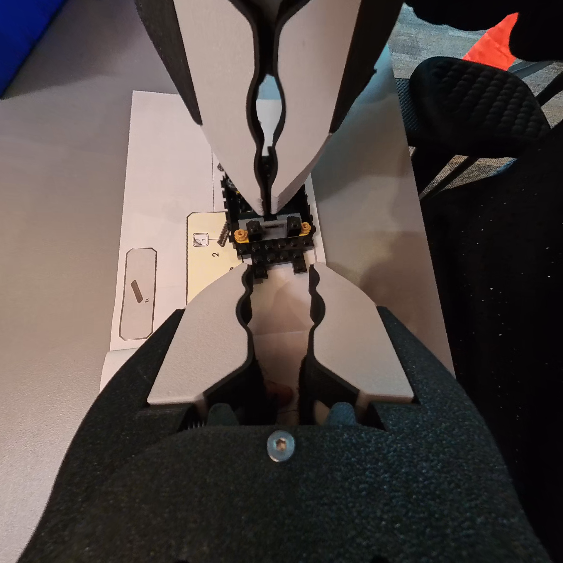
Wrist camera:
- Say which is nearer to the lens: the surface at 244,437 or the surface at 166,144.
- the surface at 244,437
- depth of the surface at 523,106 relative to the surface at 464,348, how much more
Round it.
- about 0.12 meters
- Say whether the surface at 379,159 sits closer to the lens than the surface at 262,66 does. Reply YES or NO.
- NO
- How far does the surface at 516,544 lie from the point of view of this shot? Round it.
- about 0.04 meters
- Using depth, how far is the surface at 166,144 from the surface at 379,159? Round it.
- about 0.17 meters
